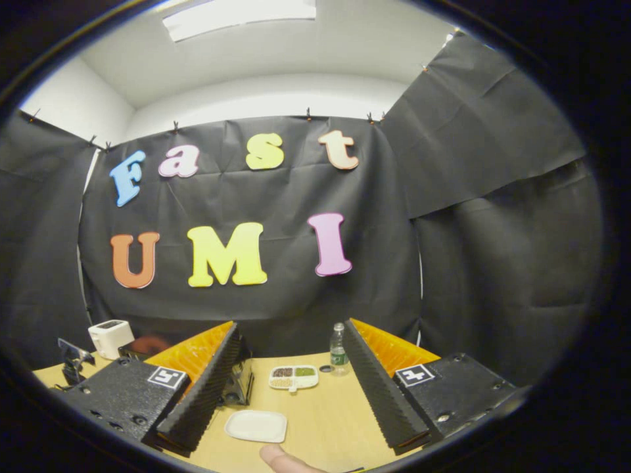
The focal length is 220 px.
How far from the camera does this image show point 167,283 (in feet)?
2.505

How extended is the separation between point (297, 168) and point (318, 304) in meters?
0.755

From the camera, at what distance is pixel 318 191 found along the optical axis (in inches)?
39.80

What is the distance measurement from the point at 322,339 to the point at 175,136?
1495 mm

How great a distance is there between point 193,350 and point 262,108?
146.9cm

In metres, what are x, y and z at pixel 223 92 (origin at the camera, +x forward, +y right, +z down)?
(1.085, -0.619, -1.214)

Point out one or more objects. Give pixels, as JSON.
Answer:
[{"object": "white plate", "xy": [256, 426]}]

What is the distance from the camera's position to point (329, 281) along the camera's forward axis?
0.903 m

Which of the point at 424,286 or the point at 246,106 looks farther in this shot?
the point at 246,106

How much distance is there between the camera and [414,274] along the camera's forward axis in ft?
3.059

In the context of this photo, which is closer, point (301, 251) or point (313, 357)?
point (313, 357)

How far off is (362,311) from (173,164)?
4.188 feet

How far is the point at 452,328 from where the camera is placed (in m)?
0.653

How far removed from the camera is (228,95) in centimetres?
108.8

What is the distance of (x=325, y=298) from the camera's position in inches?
34.67

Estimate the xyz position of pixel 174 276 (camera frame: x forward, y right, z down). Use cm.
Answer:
(78.1, -62.9, 20.5)

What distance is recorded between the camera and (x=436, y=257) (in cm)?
81.7

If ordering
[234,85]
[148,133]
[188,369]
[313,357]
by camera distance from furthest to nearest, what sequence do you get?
1. [234,85]
2. [148,133]
3. [313,357]
4. [188,369]
